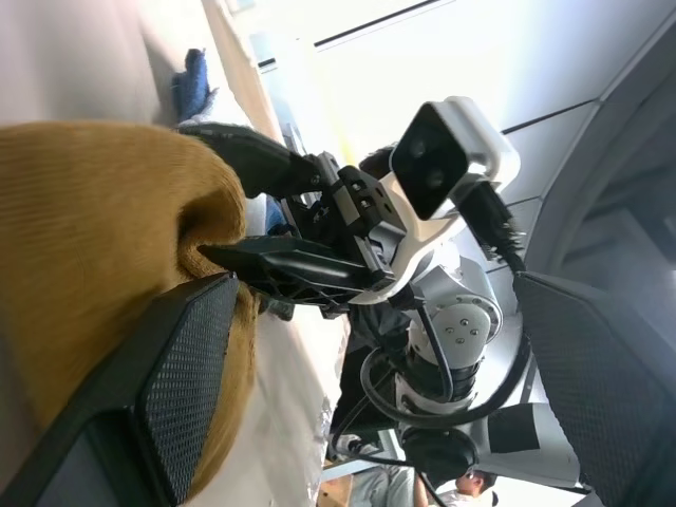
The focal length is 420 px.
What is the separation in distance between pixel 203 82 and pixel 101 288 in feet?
0.694

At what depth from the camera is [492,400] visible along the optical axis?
22.3cm

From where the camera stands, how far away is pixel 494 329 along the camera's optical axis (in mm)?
287

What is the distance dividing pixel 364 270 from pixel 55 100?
133 mm

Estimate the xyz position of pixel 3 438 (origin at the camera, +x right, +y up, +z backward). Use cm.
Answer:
(-6.3, -3.5, -7.7)

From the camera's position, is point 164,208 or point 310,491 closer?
point 164,208

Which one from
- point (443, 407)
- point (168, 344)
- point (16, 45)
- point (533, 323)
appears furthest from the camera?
point (443, 407)

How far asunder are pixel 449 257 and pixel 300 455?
16.3cm

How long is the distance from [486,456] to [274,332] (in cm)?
21.2

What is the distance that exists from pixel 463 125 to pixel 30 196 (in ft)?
0.508

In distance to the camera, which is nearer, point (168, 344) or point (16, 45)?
point (168, 344)

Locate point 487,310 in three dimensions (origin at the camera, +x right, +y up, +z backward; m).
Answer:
(0.100, -0.037, -0.281)

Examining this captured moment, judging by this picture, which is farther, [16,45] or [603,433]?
[16,45]

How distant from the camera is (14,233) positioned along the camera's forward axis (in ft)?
0.236

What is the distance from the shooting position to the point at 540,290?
0.088 meters

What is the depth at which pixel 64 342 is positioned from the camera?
78 millimetres

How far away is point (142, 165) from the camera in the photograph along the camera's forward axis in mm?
93

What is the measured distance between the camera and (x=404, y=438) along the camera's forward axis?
14.57 inches

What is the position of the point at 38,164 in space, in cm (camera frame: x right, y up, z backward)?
(-5.5, 1.7, -7.5)

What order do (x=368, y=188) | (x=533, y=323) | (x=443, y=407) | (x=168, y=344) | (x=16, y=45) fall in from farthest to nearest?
(x=443, y=407)
(x=368, y=188)
(x=16, y=45)
(x=533, y=323)
(x=168, y=344)

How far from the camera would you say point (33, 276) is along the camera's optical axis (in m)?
0.074

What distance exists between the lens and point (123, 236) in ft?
0.281

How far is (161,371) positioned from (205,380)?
0.018 meters
